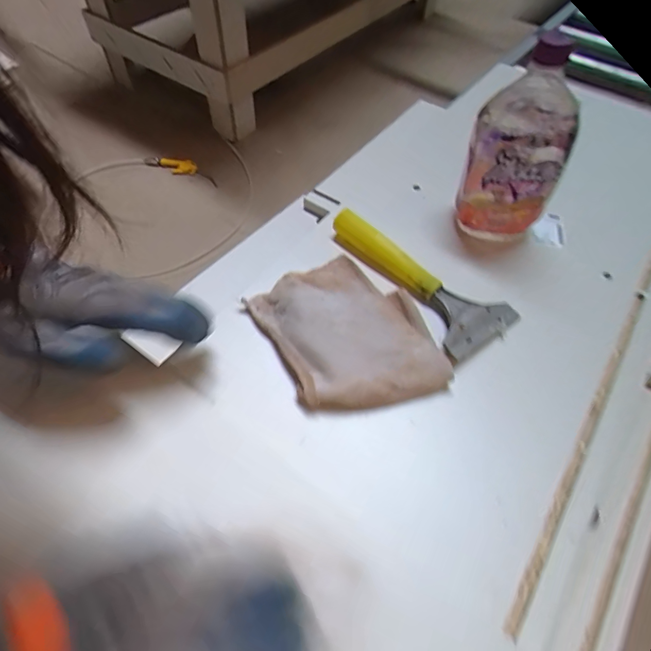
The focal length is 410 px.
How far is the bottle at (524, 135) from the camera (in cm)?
41.9
